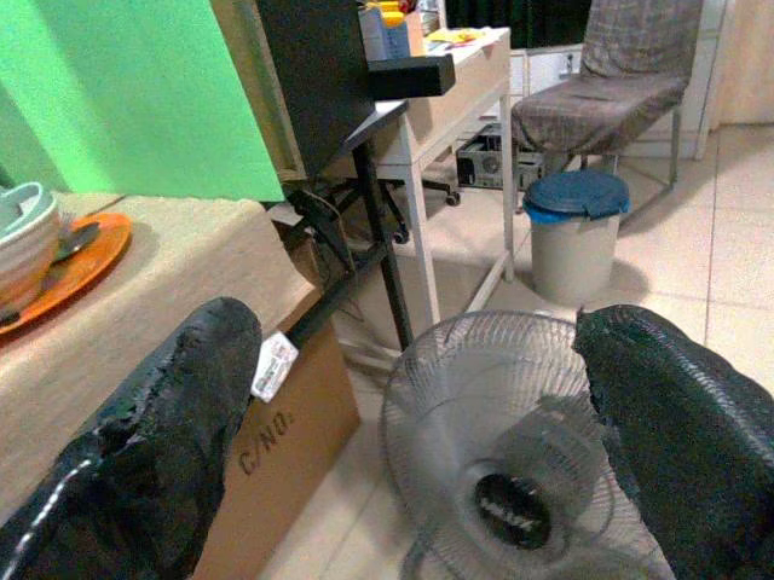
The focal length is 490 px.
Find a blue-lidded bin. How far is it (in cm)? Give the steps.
Position in the image: (573, 208)
Edges: (531, 244), (617, 233)
Span in pixels = sqrt((617 - 531)**2 + (244 - 233)**2) = 87 px
Real span ~ 19.9 cm
Distance from the camera = focal length * real span / span in pixels = 490 * 19.9 / 87 = 112.1 cm
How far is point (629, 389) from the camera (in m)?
0.081
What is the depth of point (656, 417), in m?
0.074
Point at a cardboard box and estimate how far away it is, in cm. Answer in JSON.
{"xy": [288, 441], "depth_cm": 86.2}
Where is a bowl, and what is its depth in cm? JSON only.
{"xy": [28, 214], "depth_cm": 36.6}
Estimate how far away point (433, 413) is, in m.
0.611
